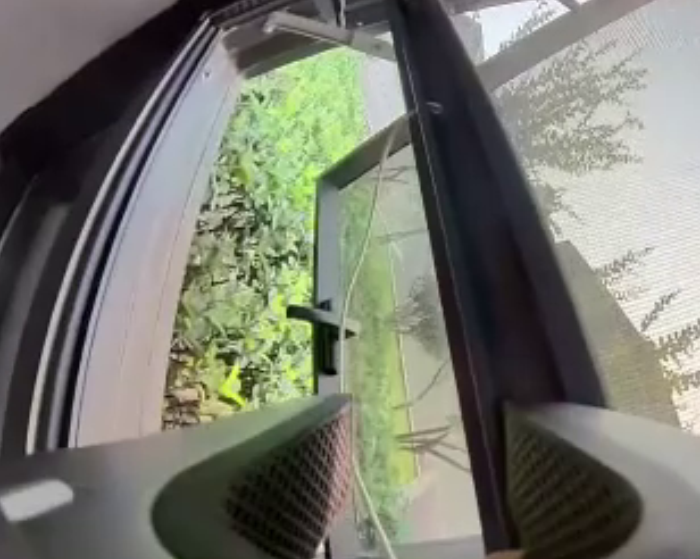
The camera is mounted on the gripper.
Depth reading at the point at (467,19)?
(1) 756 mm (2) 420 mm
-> (2) 420 mm
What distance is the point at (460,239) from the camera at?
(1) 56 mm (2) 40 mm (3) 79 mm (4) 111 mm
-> (4) 111 mm
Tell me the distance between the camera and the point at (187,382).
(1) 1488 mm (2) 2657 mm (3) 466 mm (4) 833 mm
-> (3) 466 mm
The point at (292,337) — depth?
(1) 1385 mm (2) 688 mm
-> (2) 688 mm
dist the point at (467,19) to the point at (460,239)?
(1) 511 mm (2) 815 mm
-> (1) 511 mm
